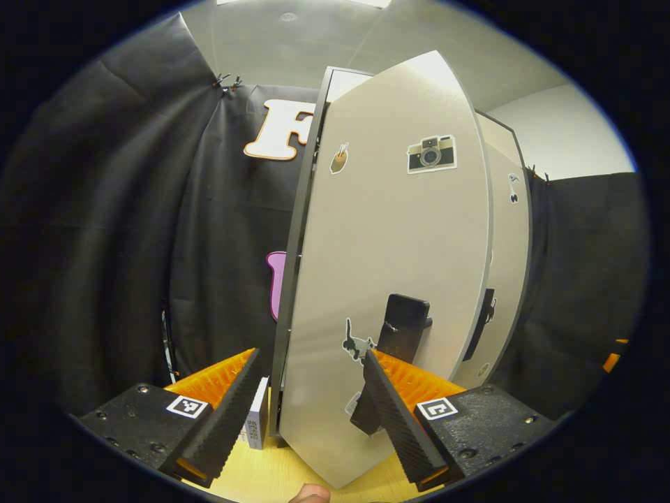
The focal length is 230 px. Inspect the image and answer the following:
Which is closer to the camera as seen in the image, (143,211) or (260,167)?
(143,211)

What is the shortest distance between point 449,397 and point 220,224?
717mm

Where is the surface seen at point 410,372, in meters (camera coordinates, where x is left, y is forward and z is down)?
(-0.045, 0.105, 0.077)

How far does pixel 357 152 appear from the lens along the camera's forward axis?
0.233 metres

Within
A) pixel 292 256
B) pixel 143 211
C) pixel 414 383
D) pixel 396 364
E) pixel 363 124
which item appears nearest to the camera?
pixel 414 383

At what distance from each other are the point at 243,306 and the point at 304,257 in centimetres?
47.5

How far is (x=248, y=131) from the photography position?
63.2 centimetres

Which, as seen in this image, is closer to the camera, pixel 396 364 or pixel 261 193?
pixel 396 364

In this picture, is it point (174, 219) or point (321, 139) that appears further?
point (174, 219)

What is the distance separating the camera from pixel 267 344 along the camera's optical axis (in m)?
0.661

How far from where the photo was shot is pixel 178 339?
22.20 inches

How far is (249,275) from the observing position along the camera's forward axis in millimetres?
655

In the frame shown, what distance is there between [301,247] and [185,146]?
1.977 ft

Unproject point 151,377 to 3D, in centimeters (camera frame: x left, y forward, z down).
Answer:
(55.3, 39.8, 44.4)

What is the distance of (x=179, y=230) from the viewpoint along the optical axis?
1.870ft

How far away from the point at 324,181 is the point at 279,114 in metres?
0.592

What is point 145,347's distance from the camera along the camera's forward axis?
0.408 m

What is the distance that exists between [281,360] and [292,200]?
52.8 cm

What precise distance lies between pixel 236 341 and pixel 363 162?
2.359 ft

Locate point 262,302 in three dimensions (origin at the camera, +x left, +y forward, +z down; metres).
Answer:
(0.226, 0.661, 0.185)

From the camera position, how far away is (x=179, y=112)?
0.425 metres

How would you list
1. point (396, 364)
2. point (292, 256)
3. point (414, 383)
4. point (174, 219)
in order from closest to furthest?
point (414, 383)
point (396, 364)
point (292, 256)
point (174, 219)

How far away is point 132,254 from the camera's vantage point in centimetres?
38.8
